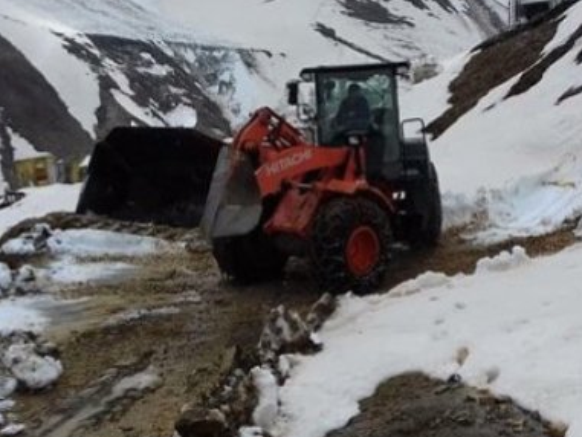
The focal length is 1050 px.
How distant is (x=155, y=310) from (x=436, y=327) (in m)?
3.87

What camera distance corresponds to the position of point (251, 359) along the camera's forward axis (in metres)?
7.62

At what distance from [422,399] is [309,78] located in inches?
240

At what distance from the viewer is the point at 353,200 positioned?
10442 mm

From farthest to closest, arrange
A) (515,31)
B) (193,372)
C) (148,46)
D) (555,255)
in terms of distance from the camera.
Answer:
(148,46), (515,31), (555,255), (193,372)

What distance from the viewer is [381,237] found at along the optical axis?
1061 cm

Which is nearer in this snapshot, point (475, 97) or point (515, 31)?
point (475, 97)

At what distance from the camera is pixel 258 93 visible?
67.2 metres

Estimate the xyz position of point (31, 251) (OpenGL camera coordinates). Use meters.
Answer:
(-3.69, -0.47, -15.19)

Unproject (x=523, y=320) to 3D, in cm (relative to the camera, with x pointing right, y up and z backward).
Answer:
(169, -74, -758)

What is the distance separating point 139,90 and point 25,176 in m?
21.8

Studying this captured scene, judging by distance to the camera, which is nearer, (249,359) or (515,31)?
(249,359)

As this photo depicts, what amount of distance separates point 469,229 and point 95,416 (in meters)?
7.95

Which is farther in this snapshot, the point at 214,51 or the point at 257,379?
the point at 214,51

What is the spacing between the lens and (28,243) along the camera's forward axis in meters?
15.6

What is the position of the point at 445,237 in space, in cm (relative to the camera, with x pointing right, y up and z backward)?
(205, -25, -1384)

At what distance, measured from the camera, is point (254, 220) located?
10.6 metres

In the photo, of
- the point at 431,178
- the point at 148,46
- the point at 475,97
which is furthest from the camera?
the point at 148,46

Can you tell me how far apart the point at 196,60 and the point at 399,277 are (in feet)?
191

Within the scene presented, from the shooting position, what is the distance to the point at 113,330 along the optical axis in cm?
1002

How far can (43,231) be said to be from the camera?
16.0 metres

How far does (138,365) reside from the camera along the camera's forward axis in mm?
8687

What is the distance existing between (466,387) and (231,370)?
174 cm
